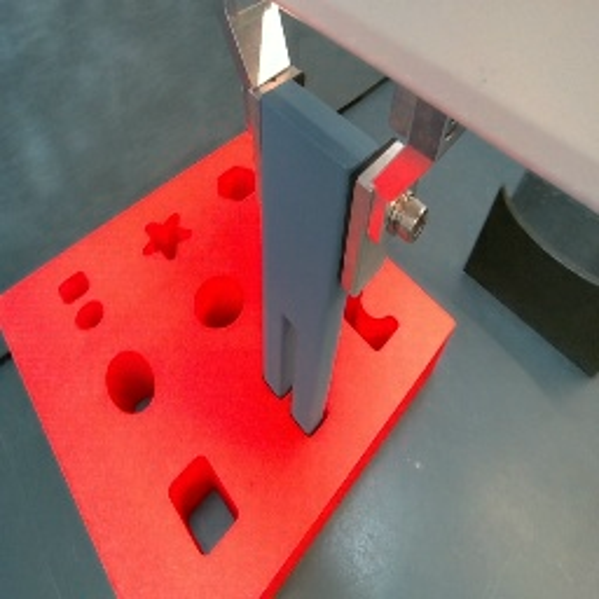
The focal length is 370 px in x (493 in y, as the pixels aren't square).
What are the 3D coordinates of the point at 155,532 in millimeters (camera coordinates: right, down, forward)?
(-71, 89, 188)

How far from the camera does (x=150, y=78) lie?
0.332 m

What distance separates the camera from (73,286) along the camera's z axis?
0.268m

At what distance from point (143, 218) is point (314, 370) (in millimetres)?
189

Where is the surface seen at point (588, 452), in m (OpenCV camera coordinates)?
(0.215, 0.082, 0.264)

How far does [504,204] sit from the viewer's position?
0.942 ft

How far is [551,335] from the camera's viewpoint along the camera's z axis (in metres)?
0.304

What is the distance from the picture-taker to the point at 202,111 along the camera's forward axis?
1.171 feet

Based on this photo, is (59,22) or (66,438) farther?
(59,22)

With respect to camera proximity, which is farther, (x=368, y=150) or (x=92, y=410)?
(x=92, y=410)

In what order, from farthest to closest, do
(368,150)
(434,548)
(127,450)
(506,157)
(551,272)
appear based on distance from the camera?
(506,157), (551,272), (434,548), (127,450), (368,150)

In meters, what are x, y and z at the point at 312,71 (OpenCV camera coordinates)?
(0.023, -0.200, 0.422)

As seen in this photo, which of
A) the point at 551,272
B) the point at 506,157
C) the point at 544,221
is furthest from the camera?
the point at 506,157

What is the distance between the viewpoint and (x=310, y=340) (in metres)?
0.168

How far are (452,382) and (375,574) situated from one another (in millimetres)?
125

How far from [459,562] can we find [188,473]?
0.570ft

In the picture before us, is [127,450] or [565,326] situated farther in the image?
[565,326]

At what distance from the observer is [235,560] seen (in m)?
0.183

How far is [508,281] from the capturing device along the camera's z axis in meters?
0.312

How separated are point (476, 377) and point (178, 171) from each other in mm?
295

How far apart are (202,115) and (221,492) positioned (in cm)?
26.5

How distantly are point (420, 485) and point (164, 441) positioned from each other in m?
0.170

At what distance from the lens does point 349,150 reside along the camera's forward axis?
0.359ft
